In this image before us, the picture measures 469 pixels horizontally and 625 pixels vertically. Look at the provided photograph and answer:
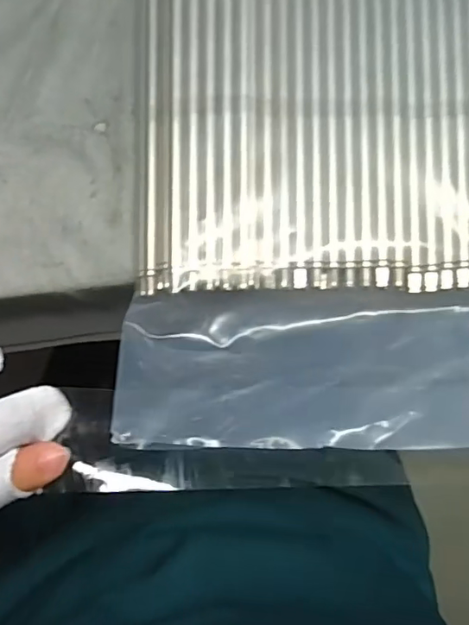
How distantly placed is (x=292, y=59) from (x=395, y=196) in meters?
0.084

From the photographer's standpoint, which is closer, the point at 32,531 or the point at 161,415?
the point at 161,415

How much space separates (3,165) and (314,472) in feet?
0.698

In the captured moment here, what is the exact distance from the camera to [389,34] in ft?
0.934

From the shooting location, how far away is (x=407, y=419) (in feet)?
0.731

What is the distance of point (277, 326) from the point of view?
0.834ft

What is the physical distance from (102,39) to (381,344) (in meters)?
0.208

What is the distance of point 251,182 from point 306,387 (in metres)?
0.102

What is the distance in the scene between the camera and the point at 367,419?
22.2cm

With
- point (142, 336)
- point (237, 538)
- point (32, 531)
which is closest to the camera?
point (142, 336)

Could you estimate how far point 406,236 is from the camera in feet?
0.870

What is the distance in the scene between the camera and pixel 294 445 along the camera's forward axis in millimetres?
216

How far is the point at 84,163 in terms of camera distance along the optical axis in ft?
0.909

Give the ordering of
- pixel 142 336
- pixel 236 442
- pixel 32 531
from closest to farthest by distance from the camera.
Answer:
pixel 236 442 → pixel 142 336 → pixel 32 531

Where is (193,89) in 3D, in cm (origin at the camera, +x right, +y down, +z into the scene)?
(-2.0, -10.4, 26.6)

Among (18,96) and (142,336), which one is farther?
(18,96)

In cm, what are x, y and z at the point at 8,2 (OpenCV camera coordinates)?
(-11.7, -15.7, 29.1)

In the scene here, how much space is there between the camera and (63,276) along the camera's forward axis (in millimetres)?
265

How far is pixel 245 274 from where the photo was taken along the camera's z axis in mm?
253

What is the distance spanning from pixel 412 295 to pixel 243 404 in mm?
100

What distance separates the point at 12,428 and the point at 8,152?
14.9 centimetres

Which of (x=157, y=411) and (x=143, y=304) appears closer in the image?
(x=157, y=411)

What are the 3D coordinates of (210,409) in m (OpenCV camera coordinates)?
(-0.010, 0.042, 0.224)
